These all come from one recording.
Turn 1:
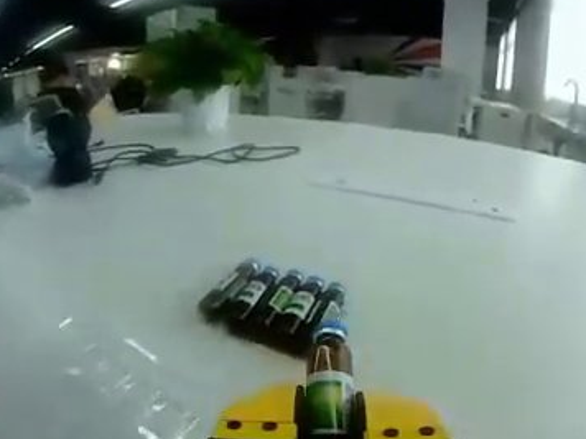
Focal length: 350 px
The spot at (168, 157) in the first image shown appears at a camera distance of 68cm.
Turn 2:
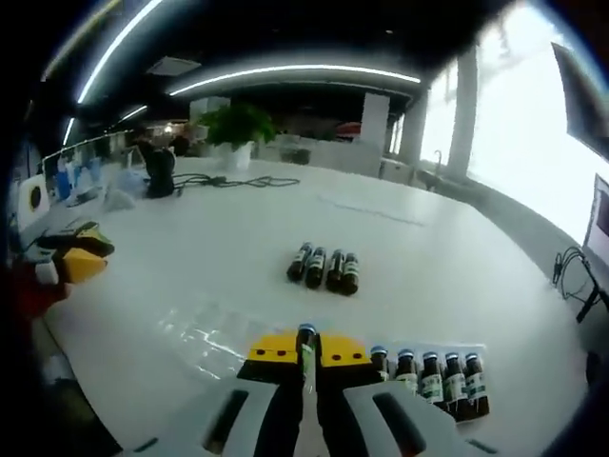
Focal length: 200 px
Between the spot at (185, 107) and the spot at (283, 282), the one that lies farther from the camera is the spot at (185, 107).
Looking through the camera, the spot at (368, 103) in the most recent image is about 434cm away.
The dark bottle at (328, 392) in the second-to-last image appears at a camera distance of 10cm.
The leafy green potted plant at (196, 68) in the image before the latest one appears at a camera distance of 80cm.
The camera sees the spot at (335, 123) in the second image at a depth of 476cm.
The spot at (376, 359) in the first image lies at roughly 21cm from the camera.
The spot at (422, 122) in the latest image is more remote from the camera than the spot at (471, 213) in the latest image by 262cm.
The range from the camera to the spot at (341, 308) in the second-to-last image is 26cm.
